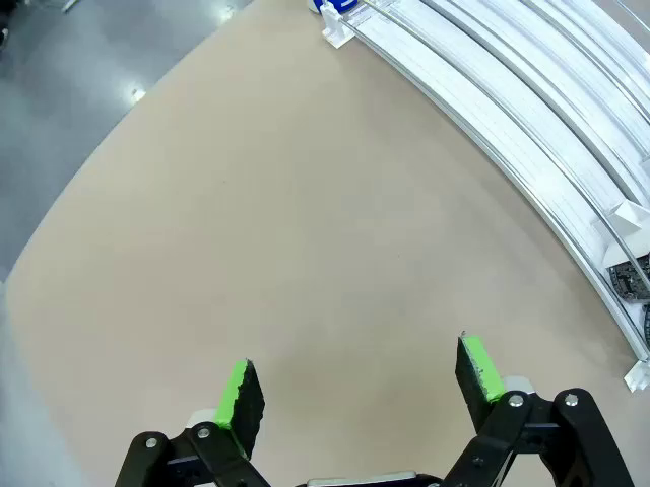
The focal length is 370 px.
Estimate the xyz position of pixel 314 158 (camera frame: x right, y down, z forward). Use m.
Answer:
(-0.007, -0.065, 0.265)

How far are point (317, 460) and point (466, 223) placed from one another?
20.0 cm

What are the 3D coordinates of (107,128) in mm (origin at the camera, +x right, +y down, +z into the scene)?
(-1034, -570, 1482)

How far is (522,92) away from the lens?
231 mm

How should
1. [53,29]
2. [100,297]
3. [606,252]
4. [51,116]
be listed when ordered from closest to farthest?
[606,252] < [100,297] < [51,116] < [53,29]

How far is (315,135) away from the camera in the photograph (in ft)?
0.877

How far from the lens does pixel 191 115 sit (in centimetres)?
29.5

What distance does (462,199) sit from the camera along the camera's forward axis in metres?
0.239

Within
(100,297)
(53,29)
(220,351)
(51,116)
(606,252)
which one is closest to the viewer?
(606,252)

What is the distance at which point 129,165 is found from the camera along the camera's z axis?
304 mm

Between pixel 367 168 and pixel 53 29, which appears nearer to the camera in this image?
pixel 367 168

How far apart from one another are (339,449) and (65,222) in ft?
1.117

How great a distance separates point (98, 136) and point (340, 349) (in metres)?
1.770

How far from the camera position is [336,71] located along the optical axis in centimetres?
27.0

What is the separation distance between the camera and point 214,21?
1433 millimetres

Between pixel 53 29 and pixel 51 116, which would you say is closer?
pixel 51 116

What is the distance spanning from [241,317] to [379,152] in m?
0.156

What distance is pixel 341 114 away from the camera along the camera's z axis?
0.869 feet

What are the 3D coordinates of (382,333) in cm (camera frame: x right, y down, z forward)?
(3.9, 5.8, 24.2)

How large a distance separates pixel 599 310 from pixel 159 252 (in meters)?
0.345

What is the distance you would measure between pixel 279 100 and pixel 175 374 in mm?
237

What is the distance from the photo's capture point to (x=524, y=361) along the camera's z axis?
218mm

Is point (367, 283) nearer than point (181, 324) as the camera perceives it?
Yes
